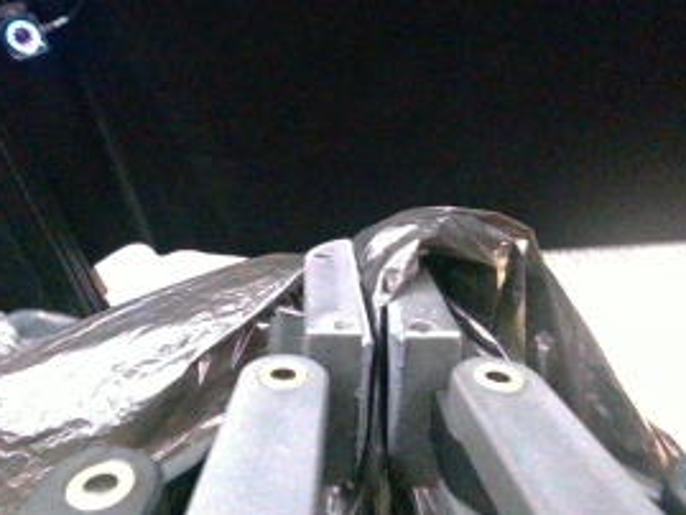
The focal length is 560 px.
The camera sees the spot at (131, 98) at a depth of 110.3 centimetres.
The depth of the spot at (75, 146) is 116.1 centimetres.
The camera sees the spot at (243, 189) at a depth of 121.1 centimetres.
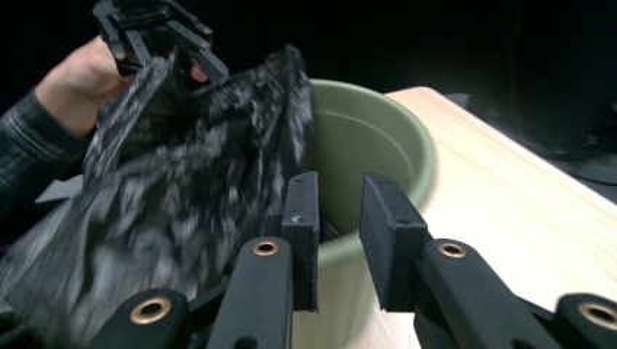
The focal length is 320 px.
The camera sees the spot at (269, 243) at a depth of 7.2 centimetres.
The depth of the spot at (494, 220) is 41.5 centimetres.
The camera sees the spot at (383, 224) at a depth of 7.8 centimetres.
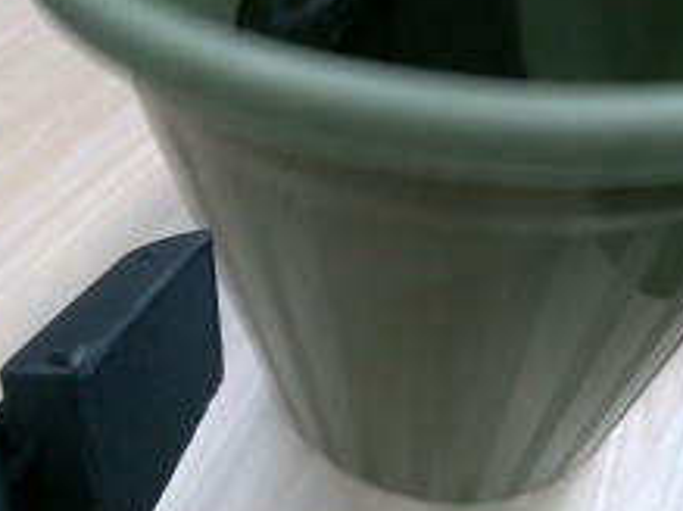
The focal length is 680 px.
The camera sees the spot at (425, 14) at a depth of 17.8 centimetres.
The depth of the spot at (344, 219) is 13.2 centimetres.
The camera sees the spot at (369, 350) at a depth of 17.3 centimetres.
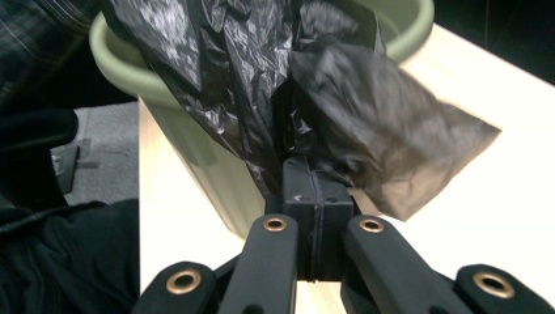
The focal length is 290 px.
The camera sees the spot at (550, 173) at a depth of 31.5 centimetres.
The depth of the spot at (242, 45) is 10.4 centimetres.
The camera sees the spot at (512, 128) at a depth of 36.5 centimetres.
